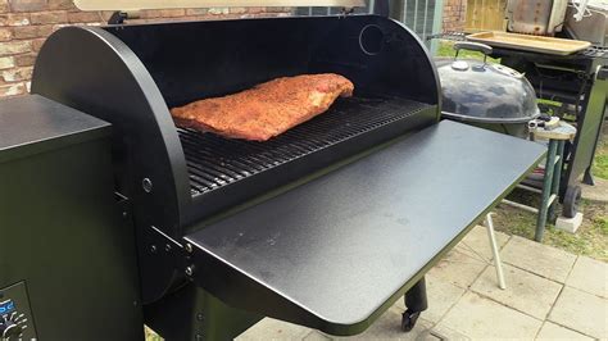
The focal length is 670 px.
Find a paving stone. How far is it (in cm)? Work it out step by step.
Position in the image: (520, 290)
Edge pixels: (475, 281), (556, 299)
Apparent span = √((556 - 475)² + (299 - 281)²) = 83 px
True span ≈ 30.9 cm
Distance from the camera = focal length · true span / apparent span = 670 · 30.9 / 83 = 249.4 cm
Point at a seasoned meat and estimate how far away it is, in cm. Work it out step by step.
Position in the image: (264, 107)
Edge pixels: (177, 124), (353, 87)
Apparent span = √((353 - 177)² + (124 - 87)²) = 180 px
True span ≈ 42.2 cm
Distance from the camera = focal length · true span / apparent span = 670 · 42.2 / 180 = 157.1 cm
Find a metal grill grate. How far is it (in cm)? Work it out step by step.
Position in the image: (286, 146)
Edge pixels: (189, 169), (427, 105)
Apparent span = √((427 - 189)² + (169 - 105)²) = 246 px
True span ≈ 53.2 cm
Distance from the camera = focal length · true span / apparent span = 670 · 53.2 / 246 = 144.9 cm
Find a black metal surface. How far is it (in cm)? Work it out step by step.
Position in the image: (359, 228)
Edge pixels: (211, 292), (541, 146)
Apparent span = √((541 - 211)² + (292 - 146)²) = 361 px
True span ≈ 64.6 cm
Distance from the camera = focal length · true span / apparent span = 670 · 64.6 / 361 = 119.9 cm
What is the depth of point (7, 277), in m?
1.130
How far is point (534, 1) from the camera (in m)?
3.083
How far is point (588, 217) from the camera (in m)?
3.174
